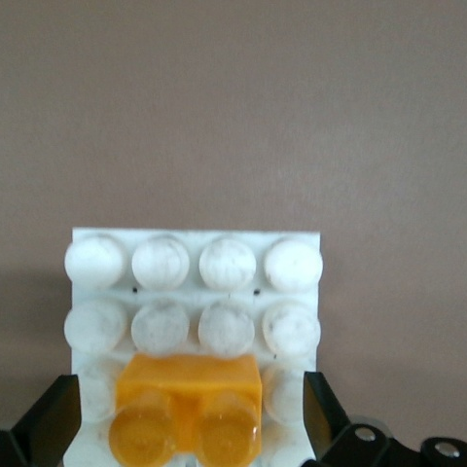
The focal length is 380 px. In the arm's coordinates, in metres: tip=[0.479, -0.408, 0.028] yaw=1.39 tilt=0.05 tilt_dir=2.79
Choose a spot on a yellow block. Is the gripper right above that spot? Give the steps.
Yellow block: at (190, 410)
Going straight down, the gripper lands at: (193, 380)
Gap right in the picture ≈ -0.001 m
Gap up in the picture ≈ -0.007 m
Picture right, in the arm's axes = (cos(yaw), sin(yaw)) = (cos(1.39), sin(1.39)) = (0.180, 0.984)
Picture up, in the arm's axes = (-sin(yaw), cos(yaw)) = (-0.984, 0.180)
Move = gap right · picture right + gap up · picture up = -0.001 · (0.180, 0.984) + (-0.007) · (-0.984, 0.180) = (0.007, -0.002) m
Goal = tip + move = (0.479, -0.408) + (0.007, -0.002) = (0.486, -0.410) m
Distance to move = √(0.007² + (-0.002)²) = 0.007 m
Lined up (within 0.02 m)? 0.007 < 0.02, so yes
